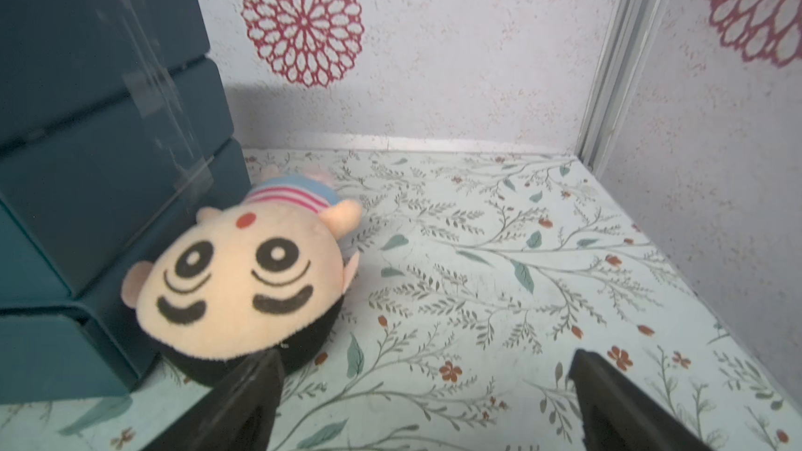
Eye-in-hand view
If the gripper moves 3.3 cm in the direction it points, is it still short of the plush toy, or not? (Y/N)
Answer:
Y
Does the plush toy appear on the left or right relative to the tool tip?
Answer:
Left
